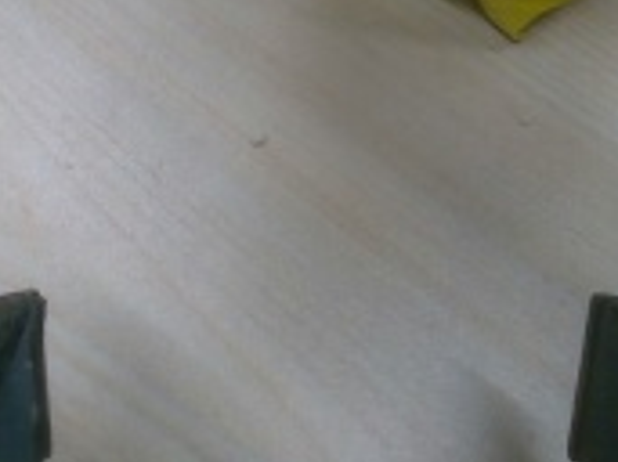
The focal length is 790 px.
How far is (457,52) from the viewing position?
14.9 centimetres

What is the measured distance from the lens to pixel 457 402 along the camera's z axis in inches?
4.75

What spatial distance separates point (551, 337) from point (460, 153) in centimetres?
3.5

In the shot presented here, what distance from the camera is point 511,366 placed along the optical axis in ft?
0.41

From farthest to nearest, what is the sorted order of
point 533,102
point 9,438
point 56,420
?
point 533,102
point 56,420
point 9,438

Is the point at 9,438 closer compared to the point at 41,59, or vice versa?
the point at 9,438

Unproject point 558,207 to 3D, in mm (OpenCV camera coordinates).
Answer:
(42, -4, 137)

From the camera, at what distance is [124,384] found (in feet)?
0.38

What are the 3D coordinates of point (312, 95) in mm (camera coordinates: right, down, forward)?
(0, -24, 142)

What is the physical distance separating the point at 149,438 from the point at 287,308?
0.03 meters

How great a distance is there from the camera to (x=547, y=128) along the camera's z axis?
144 millimetres

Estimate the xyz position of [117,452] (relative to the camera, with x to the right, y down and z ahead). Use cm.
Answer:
(-2.8, 3.3, 11.2)

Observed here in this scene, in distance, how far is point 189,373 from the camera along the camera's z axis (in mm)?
118

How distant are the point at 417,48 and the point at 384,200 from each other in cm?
3.2

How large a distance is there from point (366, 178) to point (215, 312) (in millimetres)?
35

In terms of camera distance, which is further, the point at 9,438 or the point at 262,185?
the point at 262,185

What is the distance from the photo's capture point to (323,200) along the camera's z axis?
133mm

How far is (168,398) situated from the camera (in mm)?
116

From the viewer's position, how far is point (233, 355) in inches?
4.73

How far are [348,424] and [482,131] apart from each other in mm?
58

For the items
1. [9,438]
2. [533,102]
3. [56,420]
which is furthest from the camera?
[533,102]

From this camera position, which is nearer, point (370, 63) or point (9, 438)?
point (9, 438)

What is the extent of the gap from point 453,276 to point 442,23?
51 mm
